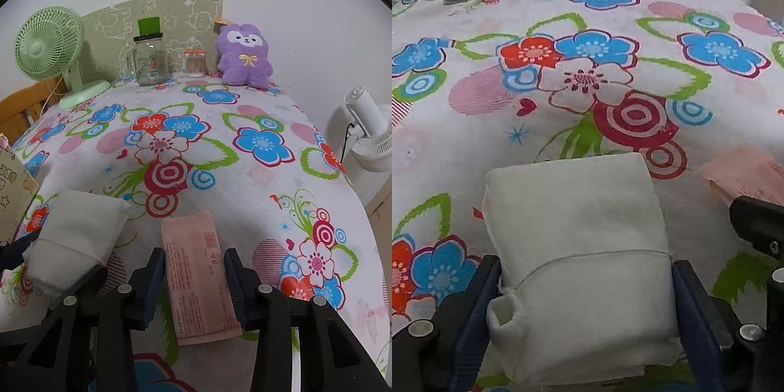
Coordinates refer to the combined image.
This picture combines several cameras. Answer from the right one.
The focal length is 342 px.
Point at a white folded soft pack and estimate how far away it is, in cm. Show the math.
Position in the image: (580, 265)
Edge pixels: (501, 279), (671, 261)
Span in pixels = sqrt((671 - 501)**2 + (279 - 261)**2) = 171 px
Real span ~ 5.5 cm
Depth = focal length * real span / span in pixels = 342 * 5.5 / 171 = 11.0 cm
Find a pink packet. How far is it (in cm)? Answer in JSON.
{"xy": [758, 182], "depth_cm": 14.4}
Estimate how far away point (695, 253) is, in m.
0.145
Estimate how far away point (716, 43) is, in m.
0.277
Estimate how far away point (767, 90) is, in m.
0.226
